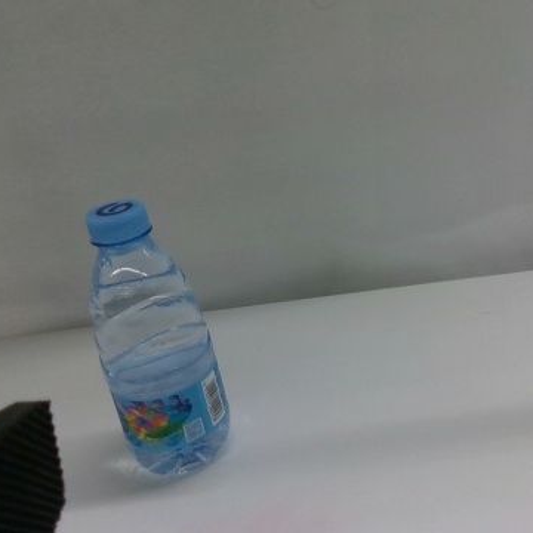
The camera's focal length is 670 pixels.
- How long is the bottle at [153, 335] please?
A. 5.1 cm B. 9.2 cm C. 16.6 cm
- C.
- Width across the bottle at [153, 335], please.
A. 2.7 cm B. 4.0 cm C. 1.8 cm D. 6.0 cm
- D.
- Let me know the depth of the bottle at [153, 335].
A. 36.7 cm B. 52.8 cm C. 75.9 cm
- A.
